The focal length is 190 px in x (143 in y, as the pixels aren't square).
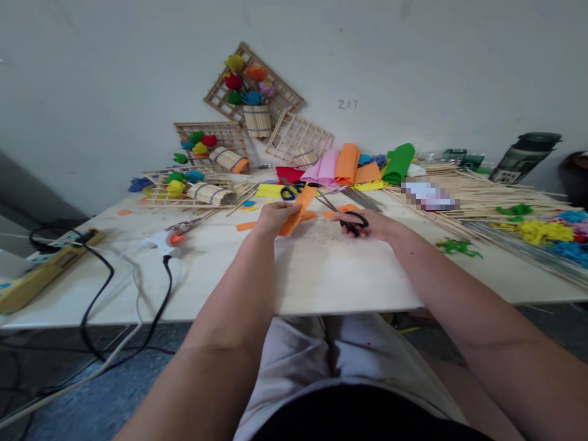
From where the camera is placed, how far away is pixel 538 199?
422 millimetres

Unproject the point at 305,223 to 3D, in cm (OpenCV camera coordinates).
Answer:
(2.9, 0.8, 44.8)

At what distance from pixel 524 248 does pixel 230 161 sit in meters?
0.817

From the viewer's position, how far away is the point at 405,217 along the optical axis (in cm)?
42.8

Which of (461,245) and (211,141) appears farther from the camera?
(211,141)

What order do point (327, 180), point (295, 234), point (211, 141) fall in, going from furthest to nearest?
point (211, 141) → point (327, 180) → point (295, 234)

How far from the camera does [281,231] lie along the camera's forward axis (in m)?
0.366

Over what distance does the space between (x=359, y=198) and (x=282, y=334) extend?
1.469ft

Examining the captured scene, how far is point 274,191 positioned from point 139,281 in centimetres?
39.7

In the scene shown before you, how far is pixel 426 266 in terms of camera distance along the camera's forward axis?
25.6cm

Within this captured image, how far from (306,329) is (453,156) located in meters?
0.868

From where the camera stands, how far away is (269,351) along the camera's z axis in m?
0.350

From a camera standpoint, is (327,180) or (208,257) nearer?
(208,257)

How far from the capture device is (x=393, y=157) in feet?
2.005

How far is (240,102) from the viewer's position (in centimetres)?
58.0

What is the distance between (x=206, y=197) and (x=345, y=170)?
0.403 meters

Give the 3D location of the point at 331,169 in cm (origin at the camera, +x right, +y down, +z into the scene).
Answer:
(12.1, -21.6, 60.3)

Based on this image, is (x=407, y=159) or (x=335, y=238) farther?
(x=407, y=159)

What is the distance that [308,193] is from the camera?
16.00 inches

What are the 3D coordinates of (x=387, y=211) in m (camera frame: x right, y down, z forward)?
(0.233, -0.031, 0.455)

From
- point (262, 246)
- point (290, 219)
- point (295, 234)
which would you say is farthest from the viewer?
point (295, 234)

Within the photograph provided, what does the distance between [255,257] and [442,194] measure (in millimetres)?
468

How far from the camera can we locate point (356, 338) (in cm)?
38.9
